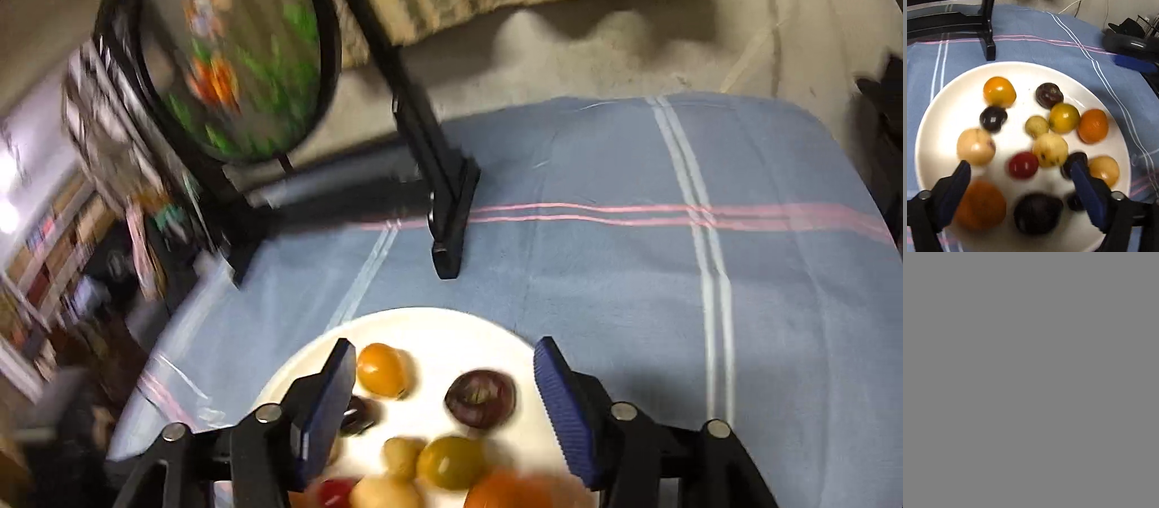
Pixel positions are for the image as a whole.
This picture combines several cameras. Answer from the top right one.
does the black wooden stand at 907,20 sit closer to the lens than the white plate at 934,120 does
no

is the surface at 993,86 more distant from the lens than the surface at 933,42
no

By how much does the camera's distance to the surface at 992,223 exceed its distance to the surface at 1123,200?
Around 1.8 inches deeper.

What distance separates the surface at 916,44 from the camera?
I'd say 9.2 inches.

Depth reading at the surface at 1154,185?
8.7 inches.

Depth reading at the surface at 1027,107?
I'd estimate 9.0 inches.

